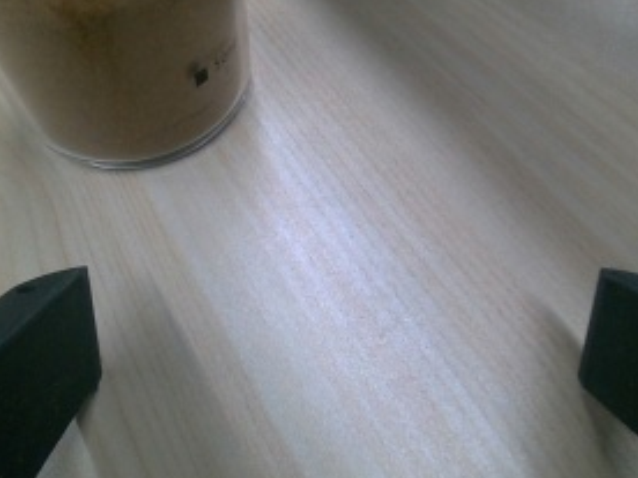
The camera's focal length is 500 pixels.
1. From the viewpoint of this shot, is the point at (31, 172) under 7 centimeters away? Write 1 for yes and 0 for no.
0
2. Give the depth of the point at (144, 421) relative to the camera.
12.6 centimeters.
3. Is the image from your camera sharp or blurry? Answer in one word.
Blurry
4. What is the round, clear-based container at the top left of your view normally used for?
Holding or storing contents
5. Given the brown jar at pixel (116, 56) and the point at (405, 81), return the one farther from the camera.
The point at (405, 81).
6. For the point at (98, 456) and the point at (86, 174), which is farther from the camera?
The point at (86, 174).
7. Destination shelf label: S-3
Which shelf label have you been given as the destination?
The destination shelf label is S-3.
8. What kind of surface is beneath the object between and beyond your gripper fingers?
A light wood-grain surface
